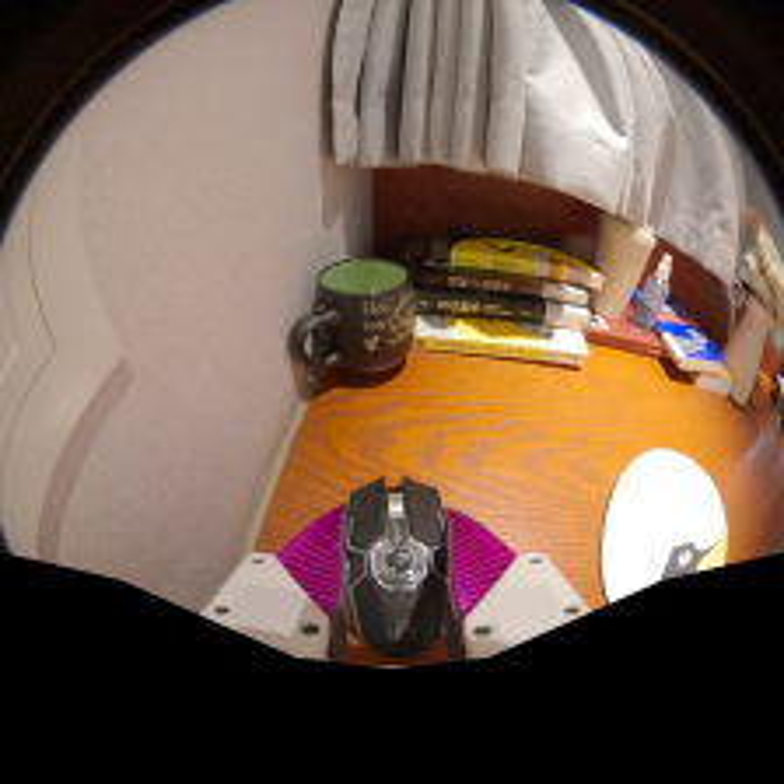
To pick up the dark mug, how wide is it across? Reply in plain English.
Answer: 82 mm, roughly.
